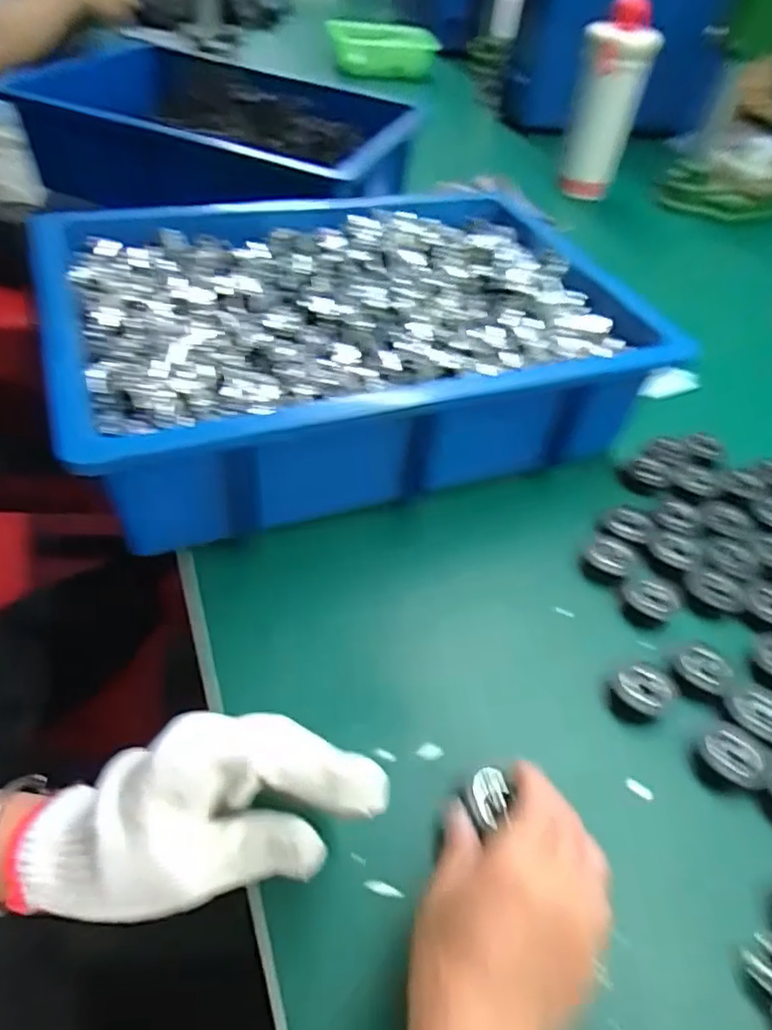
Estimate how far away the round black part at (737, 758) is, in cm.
36.0
